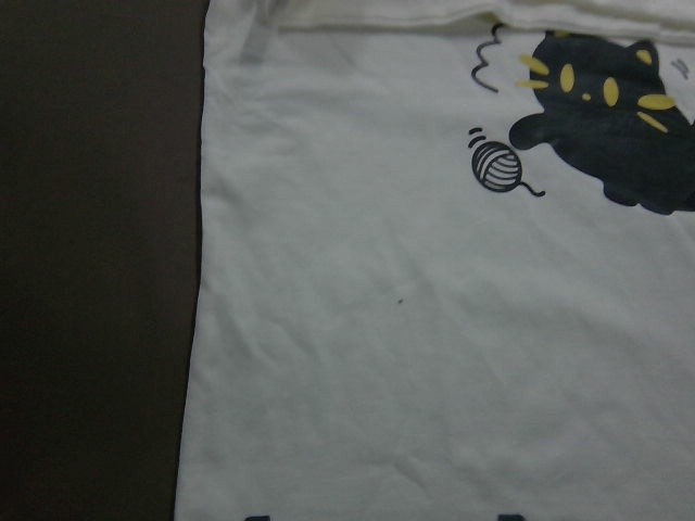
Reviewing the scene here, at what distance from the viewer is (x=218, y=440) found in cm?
22.7

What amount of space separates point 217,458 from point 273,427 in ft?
0.090

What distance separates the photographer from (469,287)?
0.266 m

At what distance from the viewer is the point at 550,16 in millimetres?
309

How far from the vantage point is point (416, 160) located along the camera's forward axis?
0.889ft

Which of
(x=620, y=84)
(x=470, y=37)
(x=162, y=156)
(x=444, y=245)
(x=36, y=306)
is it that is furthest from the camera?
(x=620, y=84)

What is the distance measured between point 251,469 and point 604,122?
0.278 metres

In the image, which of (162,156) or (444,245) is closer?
(162,156)

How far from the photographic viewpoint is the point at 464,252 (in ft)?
0.881

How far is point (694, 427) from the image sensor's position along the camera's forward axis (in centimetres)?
28.2

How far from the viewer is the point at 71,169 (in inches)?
9.21

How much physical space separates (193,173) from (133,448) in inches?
5.08

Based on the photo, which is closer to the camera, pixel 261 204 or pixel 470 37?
pixel 261 204

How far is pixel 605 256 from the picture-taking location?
0.942 feet

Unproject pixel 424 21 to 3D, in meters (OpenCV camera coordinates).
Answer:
(0.043, -0.138, 0.288)

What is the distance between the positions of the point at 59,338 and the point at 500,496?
8.65 inches

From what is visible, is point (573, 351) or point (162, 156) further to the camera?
point (573, 351)

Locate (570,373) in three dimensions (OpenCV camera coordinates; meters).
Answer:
(0.119, 0.059, 0.270)

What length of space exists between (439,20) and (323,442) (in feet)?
0.784

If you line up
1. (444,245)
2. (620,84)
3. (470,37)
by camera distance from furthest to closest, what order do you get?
1. (620,84)
2. (470,37)
3. (444,245)

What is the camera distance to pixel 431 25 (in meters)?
0.288

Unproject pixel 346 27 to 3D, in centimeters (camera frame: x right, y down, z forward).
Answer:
(-0.1, -13.0, 27.8)

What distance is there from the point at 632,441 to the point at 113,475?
26.0 centimetres
